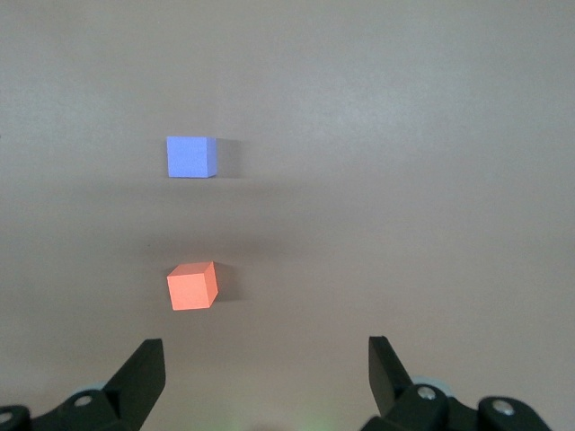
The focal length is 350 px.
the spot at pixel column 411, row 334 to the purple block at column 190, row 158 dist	49.0 cm
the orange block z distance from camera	56.3 cm
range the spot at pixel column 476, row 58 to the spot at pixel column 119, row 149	58.8 cm
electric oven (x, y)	Not in view
